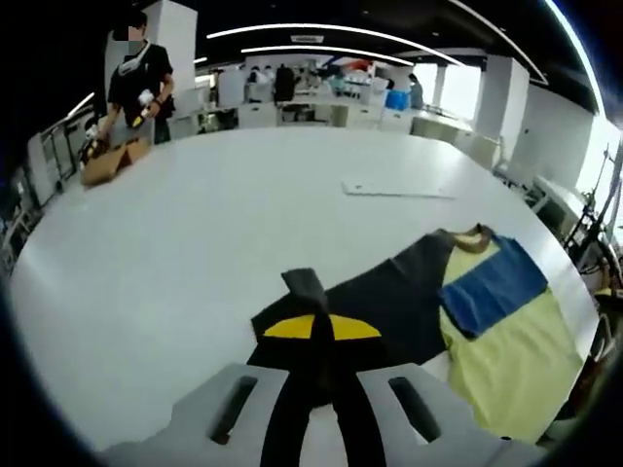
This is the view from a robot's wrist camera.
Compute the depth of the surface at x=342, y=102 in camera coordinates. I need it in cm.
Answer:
201.8 centimeters
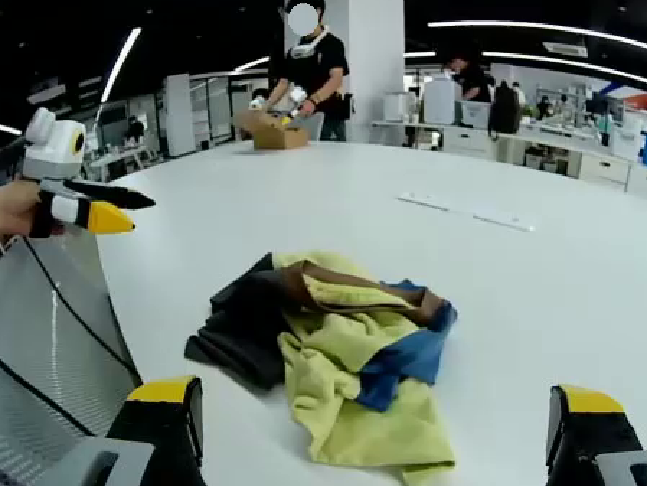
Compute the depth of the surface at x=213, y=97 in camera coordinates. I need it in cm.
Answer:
531.8 centimeters
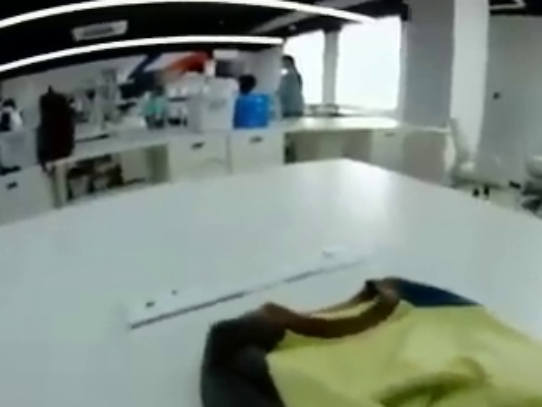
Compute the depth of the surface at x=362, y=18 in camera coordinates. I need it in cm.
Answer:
551.9 centimeters
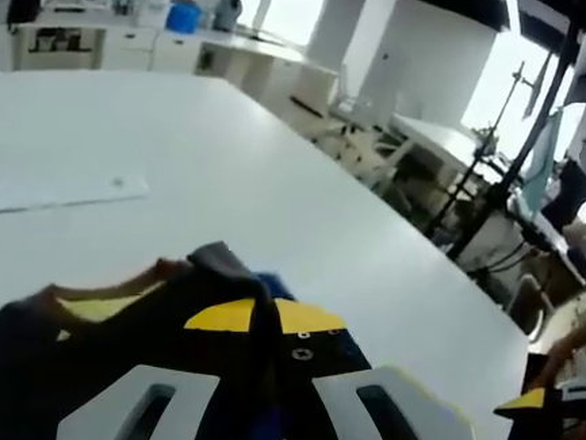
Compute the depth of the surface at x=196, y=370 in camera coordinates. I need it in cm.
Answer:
7.0 centimeters
